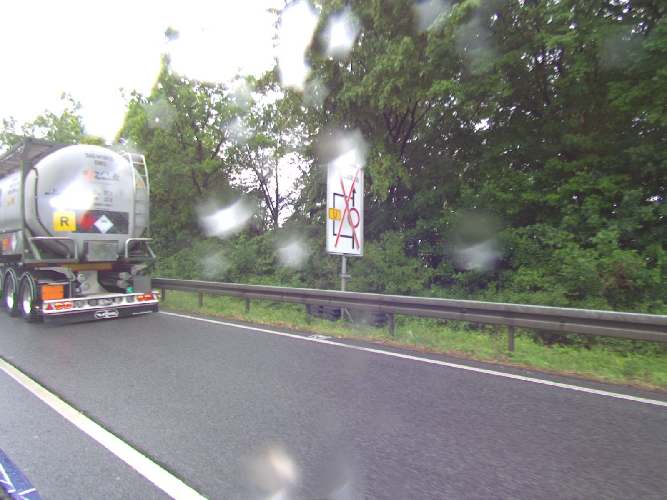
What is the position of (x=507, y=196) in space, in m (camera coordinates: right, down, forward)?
(3.67, -1.11, 8.88)

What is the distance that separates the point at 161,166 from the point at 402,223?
5.93 m

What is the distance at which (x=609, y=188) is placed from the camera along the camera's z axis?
7.85 m

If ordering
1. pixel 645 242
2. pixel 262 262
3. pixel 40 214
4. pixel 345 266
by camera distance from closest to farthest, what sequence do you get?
pixel 40 214 → pixel 645 242 → pixel 345 266 → pixel 262 262

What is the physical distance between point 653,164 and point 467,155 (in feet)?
12.8

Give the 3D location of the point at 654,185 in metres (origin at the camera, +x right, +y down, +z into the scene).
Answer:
(5.98, -1.16, 7.91)

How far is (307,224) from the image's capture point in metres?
16.5

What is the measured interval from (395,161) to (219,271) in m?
6.67

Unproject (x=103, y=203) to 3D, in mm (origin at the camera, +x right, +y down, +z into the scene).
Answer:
(-4522, -898, 8050)

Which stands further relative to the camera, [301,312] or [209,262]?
[209,262]

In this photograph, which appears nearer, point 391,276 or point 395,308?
point 395,308

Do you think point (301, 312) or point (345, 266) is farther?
point (345, 266)

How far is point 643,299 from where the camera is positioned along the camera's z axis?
289 inches

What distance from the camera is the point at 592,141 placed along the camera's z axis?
27.4ft

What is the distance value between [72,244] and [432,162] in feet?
29.4

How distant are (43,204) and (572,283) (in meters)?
9.95

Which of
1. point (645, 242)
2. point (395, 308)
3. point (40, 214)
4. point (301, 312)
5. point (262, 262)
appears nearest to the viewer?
point (395, 308)

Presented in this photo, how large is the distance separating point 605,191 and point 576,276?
179cm

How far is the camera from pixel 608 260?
7148 millimetres

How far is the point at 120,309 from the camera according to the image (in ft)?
26.8

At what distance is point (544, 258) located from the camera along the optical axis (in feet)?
28.8

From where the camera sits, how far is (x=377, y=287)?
9.52 metres

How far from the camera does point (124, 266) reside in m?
9.15
